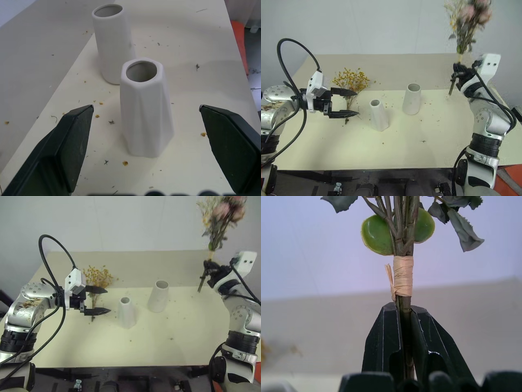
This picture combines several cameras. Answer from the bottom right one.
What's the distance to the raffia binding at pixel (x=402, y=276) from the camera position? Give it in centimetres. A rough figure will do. Around 9 centimetres.
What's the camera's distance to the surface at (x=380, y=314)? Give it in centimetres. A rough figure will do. It's about 8 centimetres away.
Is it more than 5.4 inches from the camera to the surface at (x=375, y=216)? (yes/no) no
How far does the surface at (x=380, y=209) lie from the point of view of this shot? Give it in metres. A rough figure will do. 0.09 metres.
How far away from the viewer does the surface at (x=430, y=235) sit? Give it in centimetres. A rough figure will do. Somewhere near 10 centimetres.
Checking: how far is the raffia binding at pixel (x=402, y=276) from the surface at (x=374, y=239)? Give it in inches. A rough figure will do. Roughly 1 inch in a straight line.
